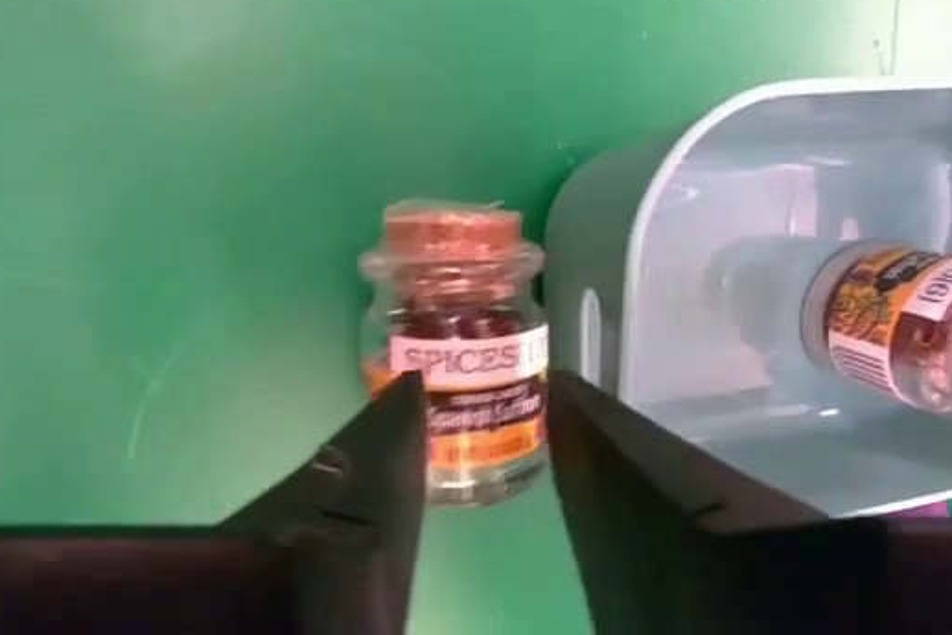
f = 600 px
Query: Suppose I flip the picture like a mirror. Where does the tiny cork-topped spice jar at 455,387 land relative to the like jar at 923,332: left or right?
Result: Right
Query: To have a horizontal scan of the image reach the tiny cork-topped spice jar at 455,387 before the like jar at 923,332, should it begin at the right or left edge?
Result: Left
